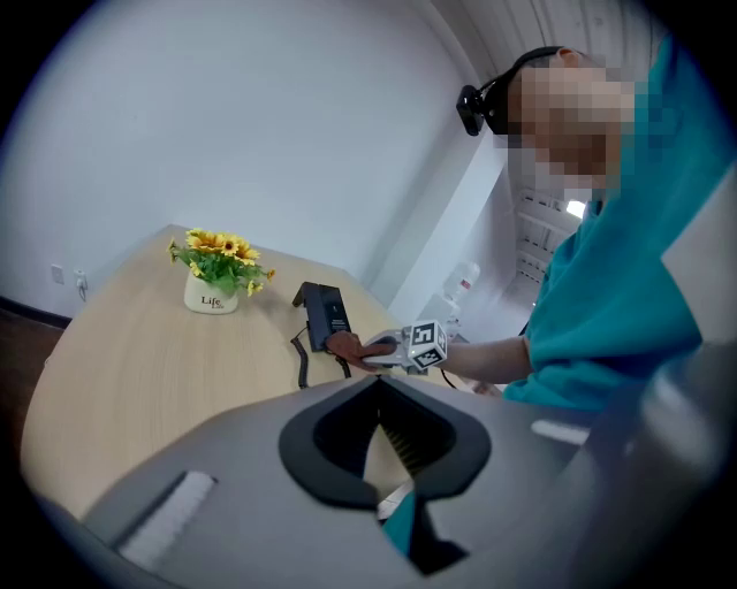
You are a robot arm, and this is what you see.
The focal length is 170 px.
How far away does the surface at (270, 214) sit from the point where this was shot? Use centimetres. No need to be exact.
72 cm
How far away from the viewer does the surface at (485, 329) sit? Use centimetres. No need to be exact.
476 cm
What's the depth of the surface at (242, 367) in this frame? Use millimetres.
255 mm
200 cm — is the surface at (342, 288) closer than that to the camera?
Yes
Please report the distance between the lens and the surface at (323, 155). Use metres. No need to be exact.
0.70 m
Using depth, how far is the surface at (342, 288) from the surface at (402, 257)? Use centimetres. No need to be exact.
58 cm
